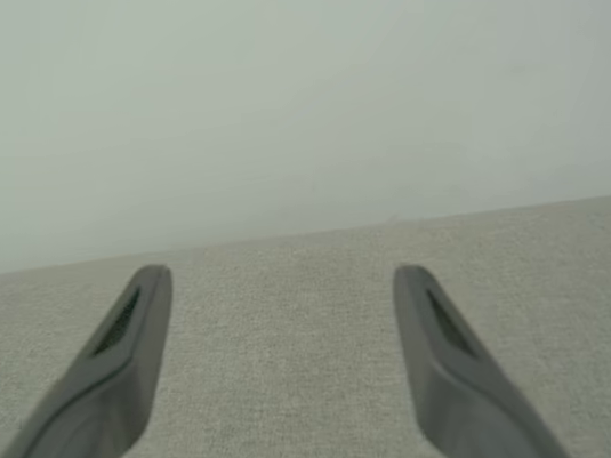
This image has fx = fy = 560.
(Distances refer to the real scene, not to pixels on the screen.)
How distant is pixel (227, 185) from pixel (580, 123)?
398 mm
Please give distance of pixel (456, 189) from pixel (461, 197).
13 mm
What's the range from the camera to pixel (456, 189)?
658 mm
